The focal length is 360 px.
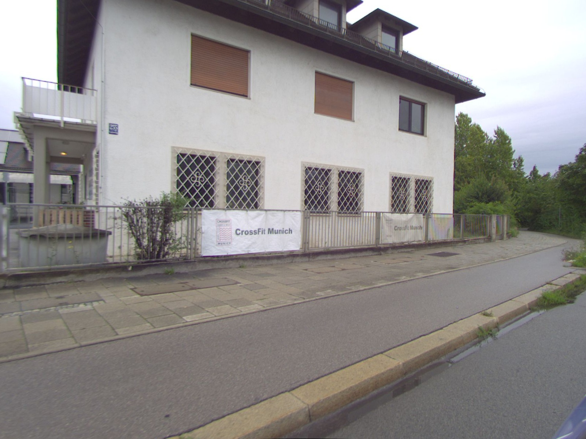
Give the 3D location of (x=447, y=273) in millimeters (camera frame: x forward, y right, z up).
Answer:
(7629, 3283, -1099)

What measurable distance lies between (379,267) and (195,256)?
400 centimetres

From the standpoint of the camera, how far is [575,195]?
26658 millimetres

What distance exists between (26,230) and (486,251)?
12.2 meters

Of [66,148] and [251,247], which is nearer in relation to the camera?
[251,247]

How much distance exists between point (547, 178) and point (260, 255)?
2261 inches

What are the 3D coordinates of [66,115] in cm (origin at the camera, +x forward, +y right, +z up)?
(992, -604, 268)

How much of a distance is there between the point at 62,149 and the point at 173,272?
9696mm

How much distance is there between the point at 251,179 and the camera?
10.6 m

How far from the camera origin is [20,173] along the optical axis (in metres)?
29.7

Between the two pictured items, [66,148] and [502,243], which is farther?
[502,243]

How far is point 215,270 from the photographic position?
23.6ft

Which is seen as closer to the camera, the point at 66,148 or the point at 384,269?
the point at 384,269

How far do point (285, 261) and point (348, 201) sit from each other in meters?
5.31

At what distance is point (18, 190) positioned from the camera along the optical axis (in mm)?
32370

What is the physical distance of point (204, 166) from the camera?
10.3m

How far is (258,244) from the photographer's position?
26.4 feet

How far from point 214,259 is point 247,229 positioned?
0.95 metres

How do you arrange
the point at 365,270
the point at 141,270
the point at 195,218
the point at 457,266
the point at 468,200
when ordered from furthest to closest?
the point at 468,200 → the point at 457,266 → the point at 365,270 → the point at 195,218 → the point at 141,270

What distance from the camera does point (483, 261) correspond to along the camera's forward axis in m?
9.53

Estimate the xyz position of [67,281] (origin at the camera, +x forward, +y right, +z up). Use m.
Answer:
(5.76, -3.49, -0.92)

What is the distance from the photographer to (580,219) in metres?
28.2

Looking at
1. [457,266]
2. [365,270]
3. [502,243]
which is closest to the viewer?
[365,270]
